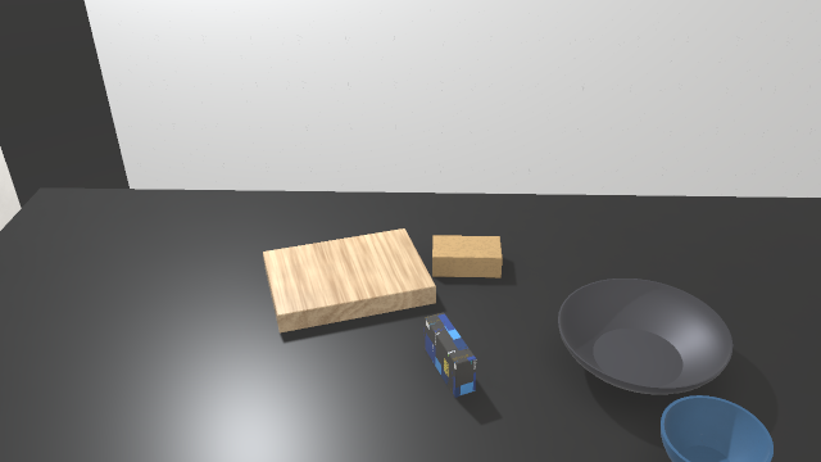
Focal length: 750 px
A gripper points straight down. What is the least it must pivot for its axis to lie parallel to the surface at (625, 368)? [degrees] 90
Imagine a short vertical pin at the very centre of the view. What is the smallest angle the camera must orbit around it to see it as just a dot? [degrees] 57
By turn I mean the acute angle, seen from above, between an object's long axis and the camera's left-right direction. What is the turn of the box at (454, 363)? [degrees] 68
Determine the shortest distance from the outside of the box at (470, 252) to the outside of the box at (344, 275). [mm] 11
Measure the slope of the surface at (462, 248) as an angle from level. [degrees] 0
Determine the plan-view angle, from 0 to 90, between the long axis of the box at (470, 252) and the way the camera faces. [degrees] 87
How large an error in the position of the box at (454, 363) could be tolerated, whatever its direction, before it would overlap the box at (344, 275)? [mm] 67
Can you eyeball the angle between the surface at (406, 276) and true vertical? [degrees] 90
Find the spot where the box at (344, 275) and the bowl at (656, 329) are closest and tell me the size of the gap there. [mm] 141
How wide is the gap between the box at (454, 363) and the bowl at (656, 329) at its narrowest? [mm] 88
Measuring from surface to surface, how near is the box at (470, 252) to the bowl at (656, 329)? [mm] 108
